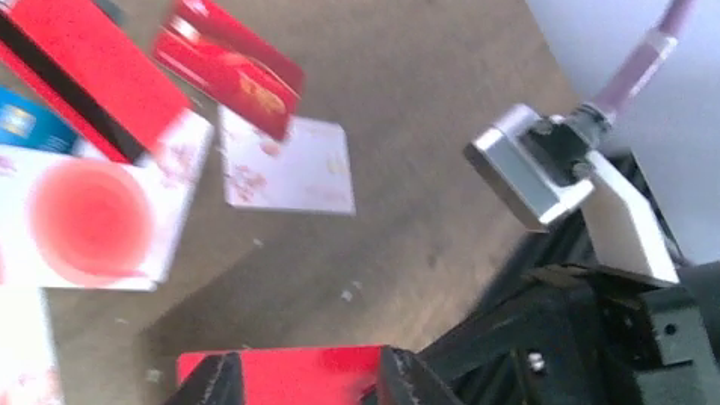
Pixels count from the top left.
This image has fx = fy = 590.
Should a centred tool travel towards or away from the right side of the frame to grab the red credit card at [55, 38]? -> away from
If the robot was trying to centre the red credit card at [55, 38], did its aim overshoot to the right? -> yes
